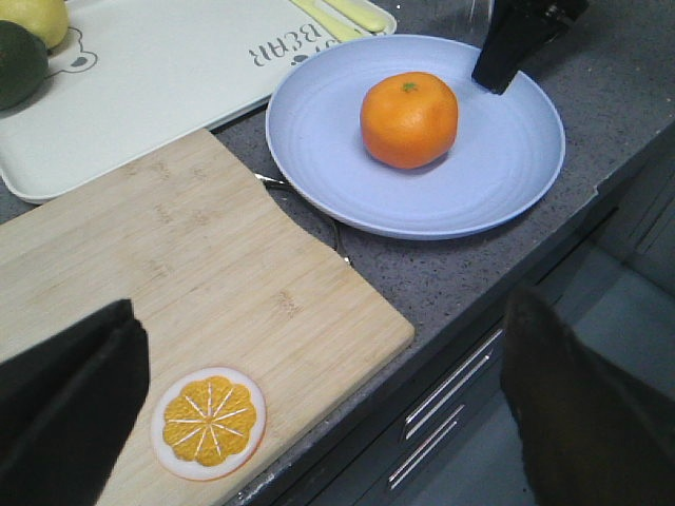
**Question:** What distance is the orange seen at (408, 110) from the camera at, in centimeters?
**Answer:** The depth is 36.9 cm.

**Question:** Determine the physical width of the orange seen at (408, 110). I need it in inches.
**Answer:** About 2.9 in, judging by the image.

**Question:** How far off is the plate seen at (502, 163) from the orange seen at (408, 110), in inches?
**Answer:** ~3.5 in

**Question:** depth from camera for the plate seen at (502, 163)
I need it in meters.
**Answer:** It's roughly 0.398 m from the lens.

